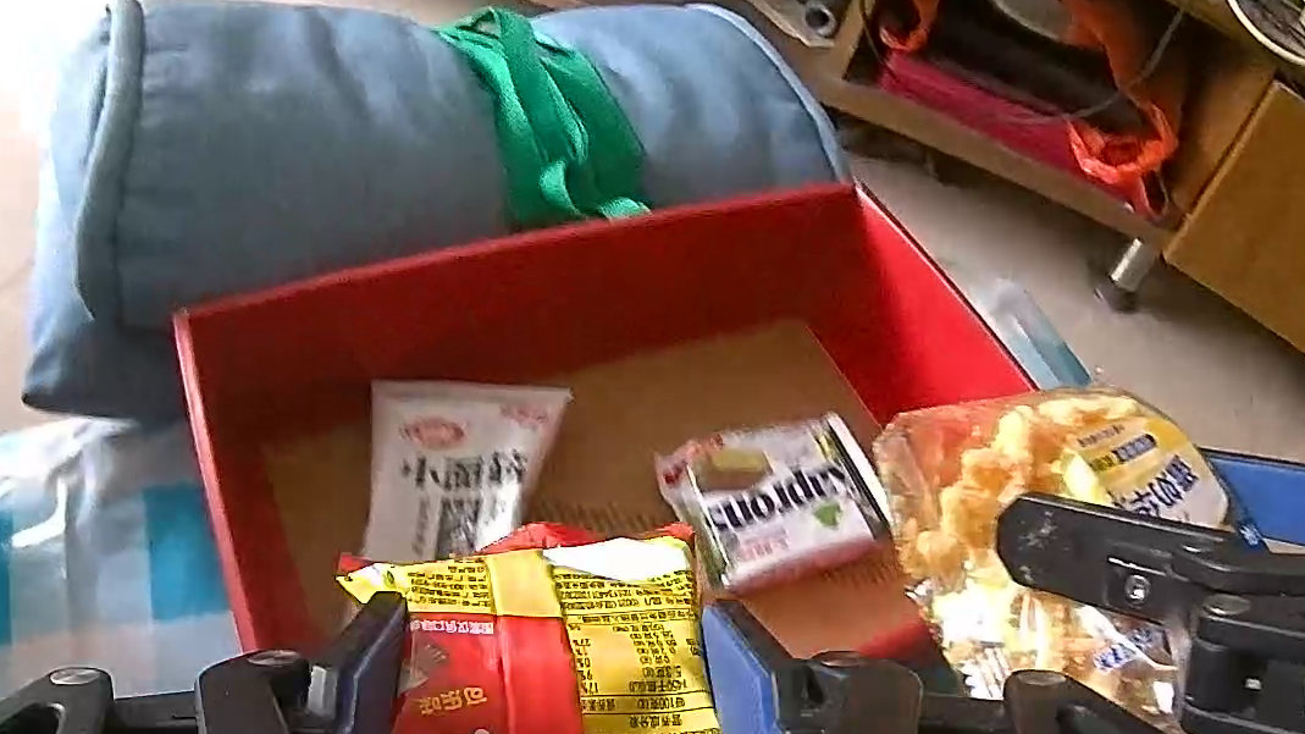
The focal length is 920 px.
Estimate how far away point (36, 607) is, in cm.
27.6
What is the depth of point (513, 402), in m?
0.328
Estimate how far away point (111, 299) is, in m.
0.282
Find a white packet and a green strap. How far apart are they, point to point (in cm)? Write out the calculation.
White packet: pixel (454, 451), depth ≈ 31.4 cm
Green strap: pixel (569, 148), depth ≈ 37.5 cm
Offset across the image ≈ 13.1 cm
Depth offset = 37.5 − 31.4 = 6.1 cm
Total distance = √(offset across the image² + depth offset²) = √(13.1² + 6.1²) = 14.5 cm
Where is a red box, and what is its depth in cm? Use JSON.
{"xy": [529, 308], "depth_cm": 34.2}
